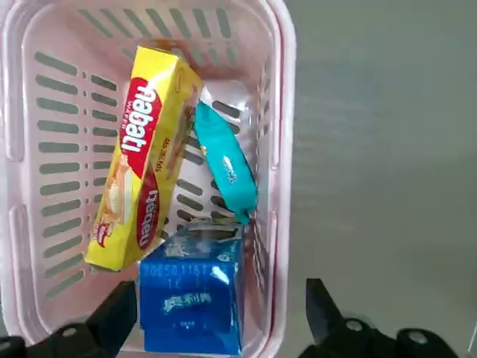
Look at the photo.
Question: With y measured upward from the image's bottom edge, is the y of the blue packet at pixel (192, 276) greater than the y of the slim teal packet at pixel (219, 145)?
Answer: no

Question: Sweeping sideways from the photo's centre, which direction gets you to the edge without ever passing the yellow snack at pixel (165, 87), right or left?
Answer: right

Question: Suppose the gripper picks items starting from the bottom of the frame and working up. Which of the slim teal packet at pixel (219, 145) or the blue packet at pixel (192, 276) does it pick second?
Answer: the slim teal packet

